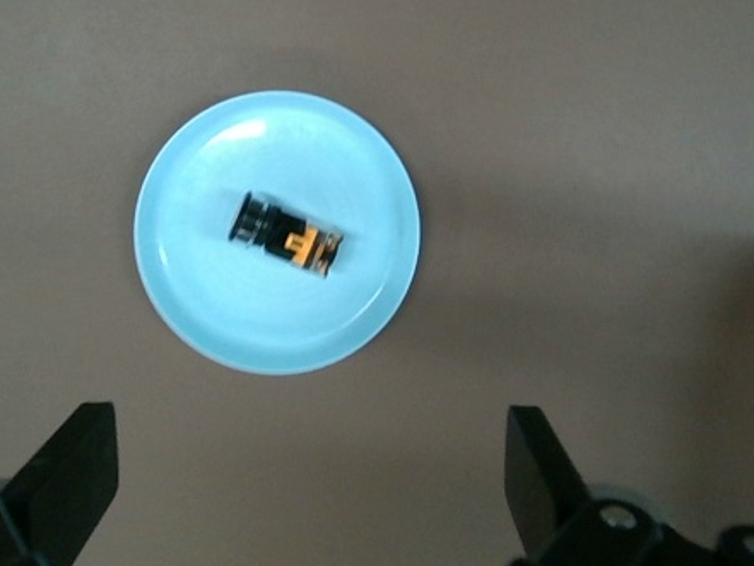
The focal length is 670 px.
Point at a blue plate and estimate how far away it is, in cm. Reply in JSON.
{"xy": [257, 313], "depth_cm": 45.1}
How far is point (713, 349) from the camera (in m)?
0.47
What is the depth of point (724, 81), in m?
0.46
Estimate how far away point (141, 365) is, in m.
0.46
